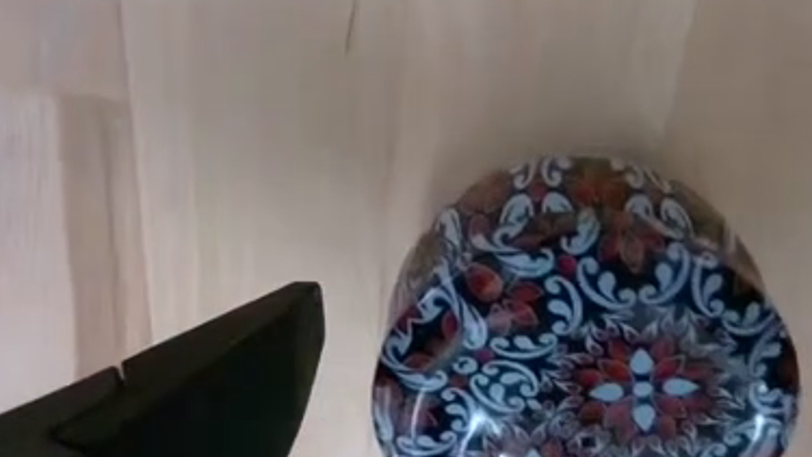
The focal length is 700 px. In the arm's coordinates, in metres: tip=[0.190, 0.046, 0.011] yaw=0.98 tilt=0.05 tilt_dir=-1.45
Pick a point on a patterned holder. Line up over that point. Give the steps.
Patterned holder: at (585, 382)
Where the gripper would land: (573, 315)
Error right in the image ≈ 0.001 m
Error up in the image ≈ -0.002 m
Image right, in the arm's axes = (cos(yaw), sin(yaw)) = (cos(0.98), sin(0.98)) = (0.557, 0.830)
Image up, in the arm's axes = (-sin(yaw), cos(yaw)) = (-0.830, 0.557)
Move = error right × image right + error up × image up = 0.001 × (0.557, 0.830) + (-0.002) × (-0.830, 0.557) = (0.002, 0.000) m
Target = tip + move = (0.190, 0.046) + (0.002, 0.000) = (0.192, 0.046) m
Distance to move = √(0.002² + 0.000²) = 0.002 m
Already lined up (within 0.02 m)? 0.002 < 0.02, so yes
